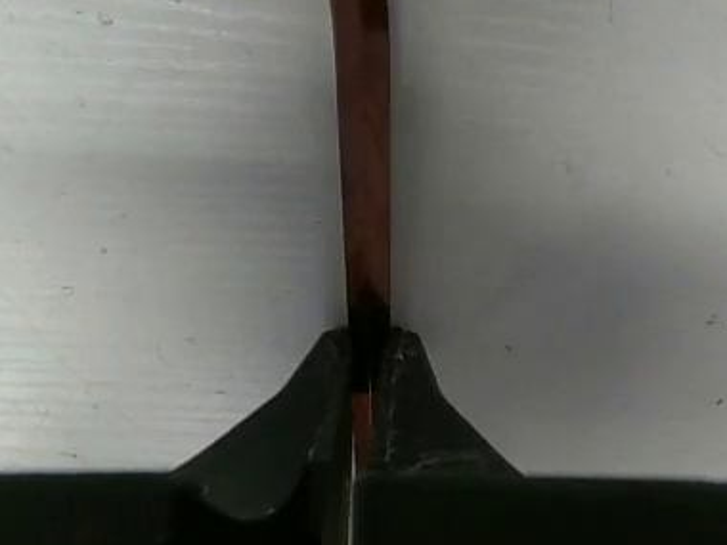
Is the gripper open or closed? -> Closed on an object
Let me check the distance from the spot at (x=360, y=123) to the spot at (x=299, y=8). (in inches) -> 0.8in
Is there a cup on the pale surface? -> No, there is no cup in view.
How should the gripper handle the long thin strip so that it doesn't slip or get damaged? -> Hold it firmly but gently across its narrow width, and move it slowly so it doesn't twist or bend.
